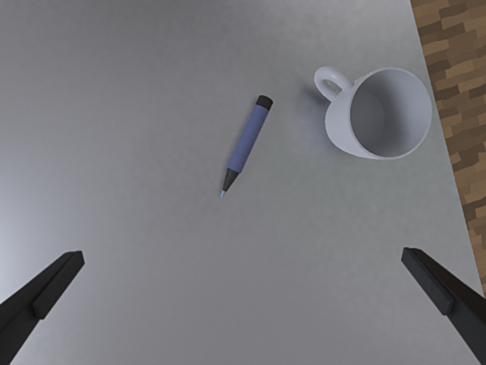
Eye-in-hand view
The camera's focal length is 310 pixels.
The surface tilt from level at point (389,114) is 78°.
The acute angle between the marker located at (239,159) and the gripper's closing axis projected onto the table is 65°.
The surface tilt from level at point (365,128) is 0°.
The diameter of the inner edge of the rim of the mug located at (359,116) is 2.7 in.
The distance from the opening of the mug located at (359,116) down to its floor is 2.1 in.
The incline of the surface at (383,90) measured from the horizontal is 81°.
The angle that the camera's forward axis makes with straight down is 10°.
